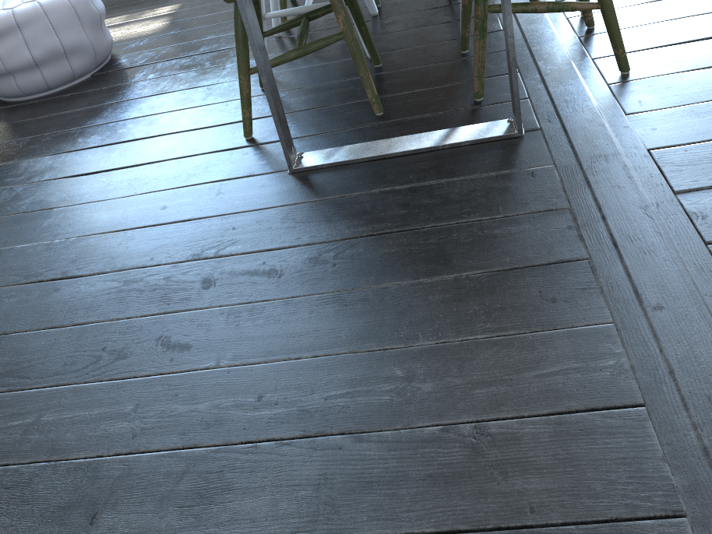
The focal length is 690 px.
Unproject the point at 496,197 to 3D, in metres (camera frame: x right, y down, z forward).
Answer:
(0.32, -0.16, 1.54)

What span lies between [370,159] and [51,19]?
1.61m

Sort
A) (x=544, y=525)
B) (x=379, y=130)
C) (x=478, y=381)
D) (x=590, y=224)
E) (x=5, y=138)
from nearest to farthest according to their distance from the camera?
(x=544, y=525) < (x=478, y=381) < (x=590, y=224) < (x=379, y=130) < (x=5, y=138)

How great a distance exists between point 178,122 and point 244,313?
1.06 meters

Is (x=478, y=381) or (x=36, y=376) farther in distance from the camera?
(x=36, y=376)

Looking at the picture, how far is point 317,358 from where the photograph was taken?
50.1 inches

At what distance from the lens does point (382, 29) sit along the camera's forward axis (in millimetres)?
2504

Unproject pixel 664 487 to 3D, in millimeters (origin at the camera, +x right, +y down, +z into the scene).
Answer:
(411, 292, 957)

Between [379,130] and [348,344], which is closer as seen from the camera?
[348,344]

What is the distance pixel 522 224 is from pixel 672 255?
296mm

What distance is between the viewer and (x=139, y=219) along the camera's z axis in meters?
1.79

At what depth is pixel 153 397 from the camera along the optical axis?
128 cm

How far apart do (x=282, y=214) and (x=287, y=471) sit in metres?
0.72

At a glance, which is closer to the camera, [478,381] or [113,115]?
[478,381]

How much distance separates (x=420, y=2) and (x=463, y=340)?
184 cm

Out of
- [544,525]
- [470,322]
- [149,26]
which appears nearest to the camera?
[544,525]

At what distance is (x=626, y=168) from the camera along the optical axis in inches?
59.4

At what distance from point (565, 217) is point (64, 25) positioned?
2.15 meters

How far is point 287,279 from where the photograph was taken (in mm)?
1473

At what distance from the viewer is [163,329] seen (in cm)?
143

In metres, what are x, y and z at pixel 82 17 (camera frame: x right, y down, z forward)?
(-1.10, -1.01, 2.67)

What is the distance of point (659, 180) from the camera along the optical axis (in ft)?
4.78

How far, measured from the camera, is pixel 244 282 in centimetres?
149
